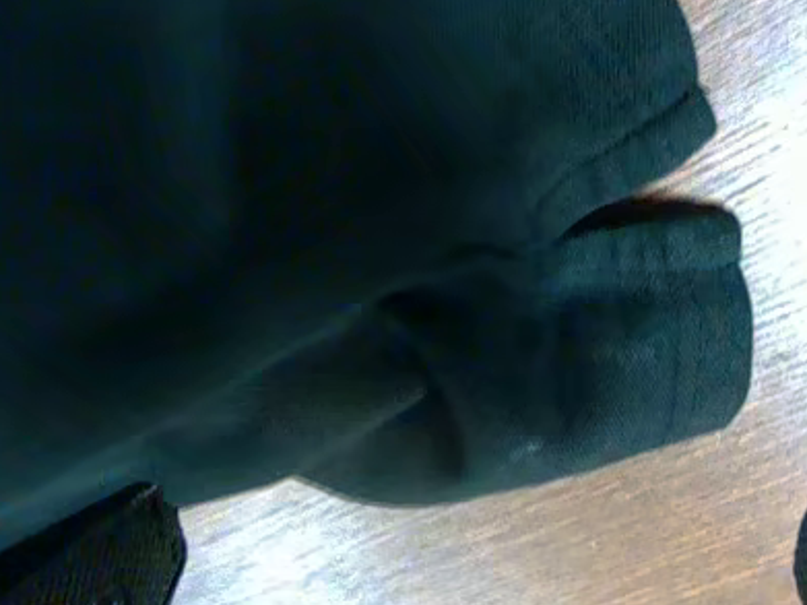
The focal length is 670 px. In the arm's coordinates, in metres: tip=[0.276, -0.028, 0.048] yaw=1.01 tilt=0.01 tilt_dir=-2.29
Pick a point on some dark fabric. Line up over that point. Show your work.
Dark fabric: at (238, 135)
Where the gripper would land: (491, 354)
Error right in the image ≈ -0.048 m
Error up in the image ≈ 0.043 m
Image right, in the arm's axes = (cos(yaw), sin(yaw)) = (cos(1.01), sin(1.01)) = (0.532, 0.847)
Image up, in the arm's axes = (-sin(yaw), cos(yaw)) = (-0.847, 0.532)
Move = error right × image right + error up × image up = -0.048 × (0.532, 0.847) + 0.043 × (-0.847, 0.532) = (-0.062, -0.018) m
Target = tip + move = (0.276, -0.028) + (-0.062, -0.018) = (0.214, -0.046) m
Distance to move = √((-0.062)² + (-0.018)²) = 0.065 m
Already lined up (within 0.02 m)? 0.065 ≥ 0.02, so no
